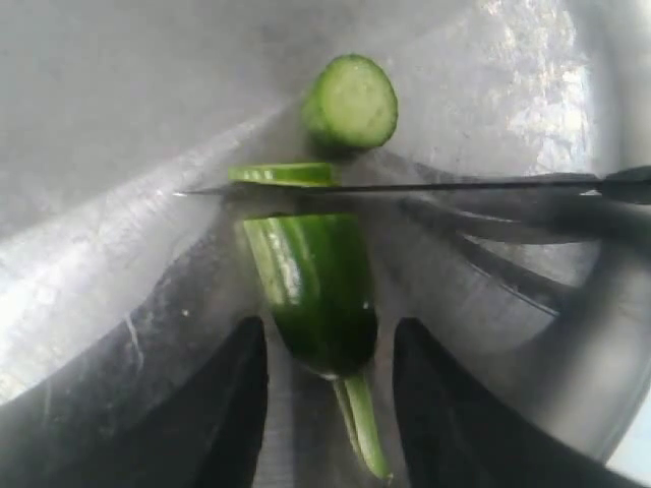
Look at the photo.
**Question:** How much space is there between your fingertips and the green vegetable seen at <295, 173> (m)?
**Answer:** 0.044 meters.

